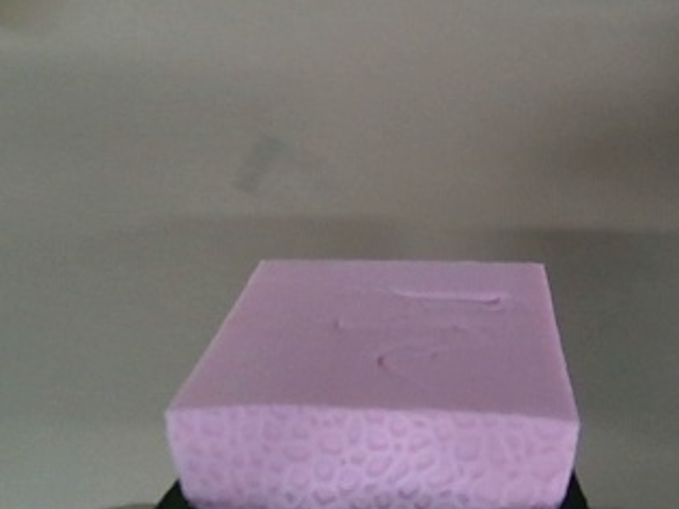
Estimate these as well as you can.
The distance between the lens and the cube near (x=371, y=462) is 127 millimetres.
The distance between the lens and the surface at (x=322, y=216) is 267 millimetres.
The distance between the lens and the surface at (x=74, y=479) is 314 millimetres.
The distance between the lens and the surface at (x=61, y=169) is 270 millimetres.
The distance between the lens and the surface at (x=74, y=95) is 260 millimetres.
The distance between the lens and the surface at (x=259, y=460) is 129 millimetres.
